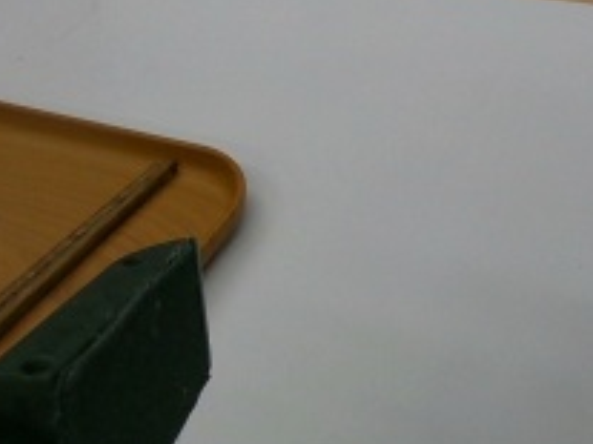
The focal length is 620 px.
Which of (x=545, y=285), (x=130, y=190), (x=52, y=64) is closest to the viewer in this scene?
(x=545, y=285)

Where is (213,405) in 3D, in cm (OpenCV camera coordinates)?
(-2.4, 5.5, 19.4)

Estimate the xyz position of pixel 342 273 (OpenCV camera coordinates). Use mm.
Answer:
(17, 19, 225)

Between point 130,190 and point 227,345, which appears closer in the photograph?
point 227,345

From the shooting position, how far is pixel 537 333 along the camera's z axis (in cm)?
19.2

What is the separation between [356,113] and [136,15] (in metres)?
0.184

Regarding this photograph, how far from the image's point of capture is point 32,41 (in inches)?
15.61

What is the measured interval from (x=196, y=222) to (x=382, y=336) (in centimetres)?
9.1

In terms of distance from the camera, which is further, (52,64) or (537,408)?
(52,64)

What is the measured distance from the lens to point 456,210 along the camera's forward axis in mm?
240

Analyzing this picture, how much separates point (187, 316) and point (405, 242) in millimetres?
150

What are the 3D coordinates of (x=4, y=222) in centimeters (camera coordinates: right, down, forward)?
(-11.3, 0.0, 26.9)

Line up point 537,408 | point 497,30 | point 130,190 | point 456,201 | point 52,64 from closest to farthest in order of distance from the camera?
point 537,408 → point 456,201 → point 130,190 → point 497,30 → point 52,64

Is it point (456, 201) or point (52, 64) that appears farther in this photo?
point (52, 64)

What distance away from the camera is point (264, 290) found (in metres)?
0.225

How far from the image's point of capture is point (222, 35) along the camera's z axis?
1.230 ft

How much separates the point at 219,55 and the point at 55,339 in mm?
304

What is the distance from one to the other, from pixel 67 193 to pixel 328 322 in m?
0.132

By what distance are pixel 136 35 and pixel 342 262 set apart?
0.228 metres

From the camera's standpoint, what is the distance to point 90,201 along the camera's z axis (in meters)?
0.271

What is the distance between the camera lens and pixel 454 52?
0.330m

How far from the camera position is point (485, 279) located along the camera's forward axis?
213 mm

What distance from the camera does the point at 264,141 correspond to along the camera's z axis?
291mm
